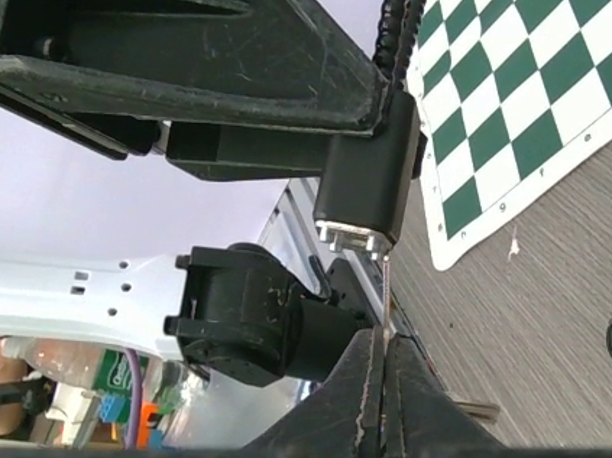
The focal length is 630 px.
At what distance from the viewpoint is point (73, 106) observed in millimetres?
154

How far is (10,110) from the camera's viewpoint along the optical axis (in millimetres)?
167

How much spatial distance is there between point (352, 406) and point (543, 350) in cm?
27.5

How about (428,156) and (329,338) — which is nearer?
(329,338)

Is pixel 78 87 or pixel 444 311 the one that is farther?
pixel 444 311

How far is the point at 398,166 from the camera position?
0.432 feet

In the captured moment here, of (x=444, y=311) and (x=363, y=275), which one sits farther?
(x=363, y=275)

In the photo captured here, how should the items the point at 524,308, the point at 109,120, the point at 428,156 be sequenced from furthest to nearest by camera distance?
the point at 428,156
the point at 524,308
the point at 109,120

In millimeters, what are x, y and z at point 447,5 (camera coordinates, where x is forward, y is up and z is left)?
(563, 200, -128)

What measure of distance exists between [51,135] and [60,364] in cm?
29.9

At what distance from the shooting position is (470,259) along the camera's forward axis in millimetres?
419

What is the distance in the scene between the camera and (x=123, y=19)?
0.15 metres

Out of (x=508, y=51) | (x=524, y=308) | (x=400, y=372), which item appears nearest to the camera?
(x=400, y=372)

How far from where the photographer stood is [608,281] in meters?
0.31

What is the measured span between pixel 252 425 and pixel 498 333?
35.8cm

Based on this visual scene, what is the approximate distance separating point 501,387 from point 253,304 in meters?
0.17

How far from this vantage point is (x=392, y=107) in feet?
0.43

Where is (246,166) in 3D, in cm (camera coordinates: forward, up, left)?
(18.3, 1.7, 1.6)

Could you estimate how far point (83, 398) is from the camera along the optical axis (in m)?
1.33

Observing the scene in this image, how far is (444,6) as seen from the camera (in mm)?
566

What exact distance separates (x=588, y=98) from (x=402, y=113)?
0.28 metres

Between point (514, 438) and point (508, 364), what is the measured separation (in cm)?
4.4

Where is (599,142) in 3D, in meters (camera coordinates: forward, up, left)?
(0.346, 0.051, -0.170)
